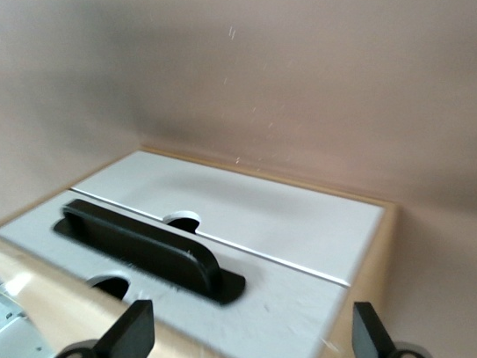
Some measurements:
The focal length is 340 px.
- How far is the fingertip position from the handle?
(A) 56.2 cm
(B) 27.9 cm
(C) 13.8 cm
(D) 113.4 cm
- C
